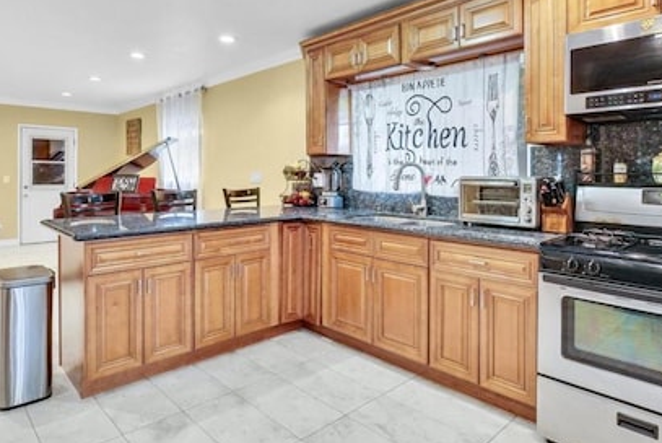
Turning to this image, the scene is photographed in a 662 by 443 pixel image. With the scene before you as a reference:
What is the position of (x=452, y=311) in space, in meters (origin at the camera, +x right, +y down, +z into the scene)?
(0.68, 0.49, 2.65)

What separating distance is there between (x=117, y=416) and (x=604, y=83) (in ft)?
9.54

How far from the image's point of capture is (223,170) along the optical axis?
18.9 feet

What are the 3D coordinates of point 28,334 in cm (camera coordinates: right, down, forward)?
(-161, 59, 249)

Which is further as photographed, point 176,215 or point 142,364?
point 176,215

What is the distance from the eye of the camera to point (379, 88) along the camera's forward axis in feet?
12.0

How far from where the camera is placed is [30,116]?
24.5 feet

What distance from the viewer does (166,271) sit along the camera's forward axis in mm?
2796

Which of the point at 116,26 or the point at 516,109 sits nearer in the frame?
the point at 516,109

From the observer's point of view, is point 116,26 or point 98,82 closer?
point 116,26

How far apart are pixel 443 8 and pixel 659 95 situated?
1.35m

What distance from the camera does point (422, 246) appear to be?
2.76 m

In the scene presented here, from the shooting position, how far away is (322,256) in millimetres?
3405

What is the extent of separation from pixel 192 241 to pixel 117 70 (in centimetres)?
359

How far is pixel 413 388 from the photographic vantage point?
9.07 feet

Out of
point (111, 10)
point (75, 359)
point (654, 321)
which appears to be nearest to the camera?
point (654, 321)

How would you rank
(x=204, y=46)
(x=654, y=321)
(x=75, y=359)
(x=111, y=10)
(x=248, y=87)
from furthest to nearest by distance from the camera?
1. (x=248, y=87)
2. (x=204, y=46)
3. (x=111, y=10)
4. (x=75, y=359)
5. (x=654, y=321)

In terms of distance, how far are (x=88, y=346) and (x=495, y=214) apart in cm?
240

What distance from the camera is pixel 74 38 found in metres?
4.05

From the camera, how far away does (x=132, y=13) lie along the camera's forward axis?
3.43 meters

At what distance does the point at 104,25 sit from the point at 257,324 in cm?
276

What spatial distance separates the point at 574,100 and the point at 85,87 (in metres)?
6.40

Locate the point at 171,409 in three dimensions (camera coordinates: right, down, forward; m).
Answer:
(-0.83, 0.95, 2.48)
